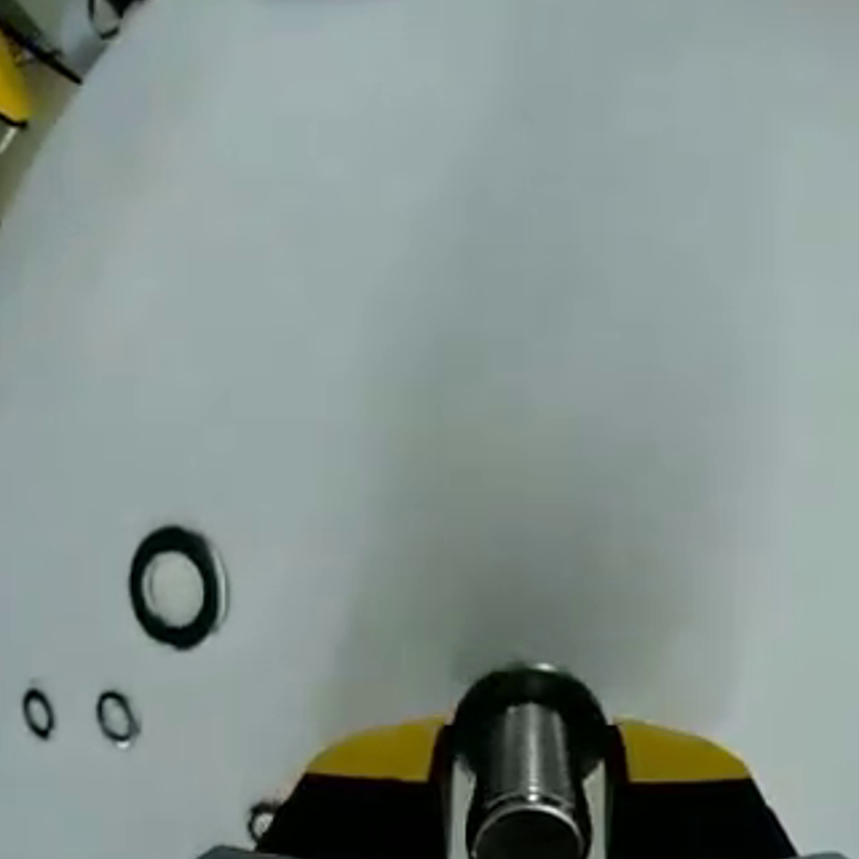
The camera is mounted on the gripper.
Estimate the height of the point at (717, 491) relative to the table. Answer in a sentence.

It's 0.000 m up.

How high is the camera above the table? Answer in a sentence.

It's 0.140 m up.

